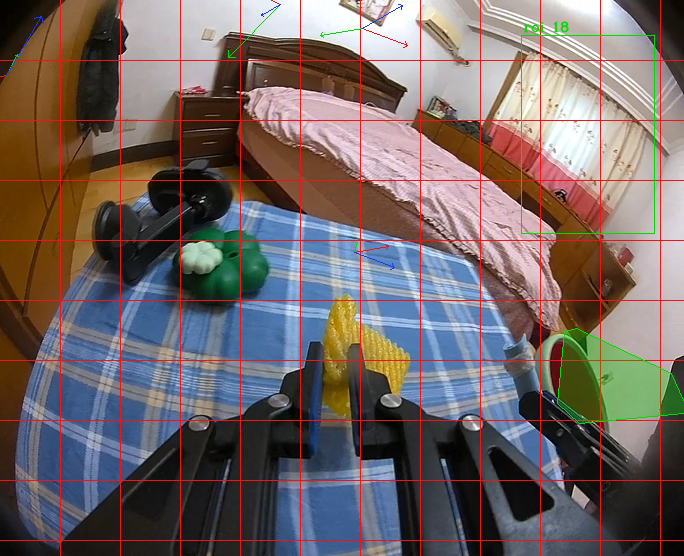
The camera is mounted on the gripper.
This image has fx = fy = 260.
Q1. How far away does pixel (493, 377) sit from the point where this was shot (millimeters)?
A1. 262

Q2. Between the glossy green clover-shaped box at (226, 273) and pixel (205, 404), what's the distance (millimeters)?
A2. 111

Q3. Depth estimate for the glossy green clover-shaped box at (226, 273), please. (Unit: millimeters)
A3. 213

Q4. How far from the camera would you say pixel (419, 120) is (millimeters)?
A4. 2896

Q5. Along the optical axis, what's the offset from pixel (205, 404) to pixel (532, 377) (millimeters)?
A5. -27

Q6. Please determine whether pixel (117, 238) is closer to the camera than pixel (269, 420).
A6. nope

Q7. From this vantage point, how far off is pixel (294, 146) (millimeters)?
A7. 1101

